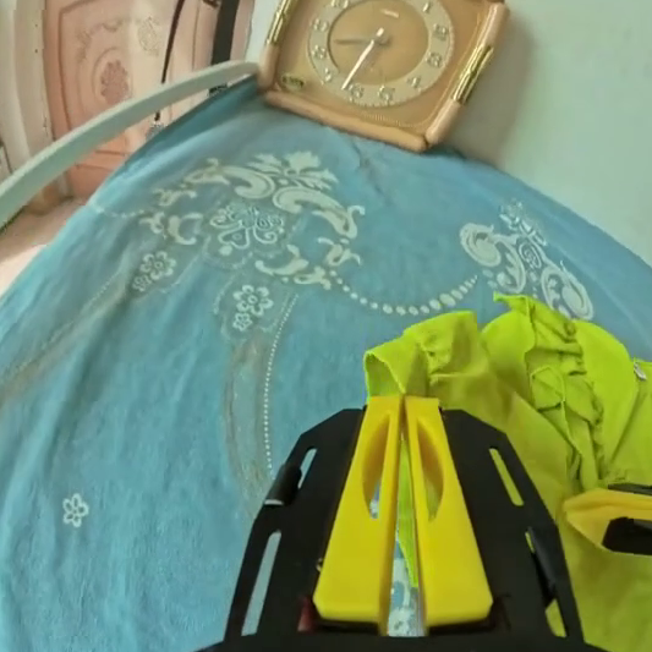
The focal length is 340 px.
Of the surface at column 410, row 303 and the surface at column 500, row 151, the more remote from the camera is the surface at column 500, row 151.
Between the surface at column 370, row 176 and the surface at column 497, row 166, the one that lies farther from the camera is the surface at column 497, row 166.
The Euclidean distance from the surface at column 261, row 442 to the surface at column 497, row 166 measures 70.1 centimetres.
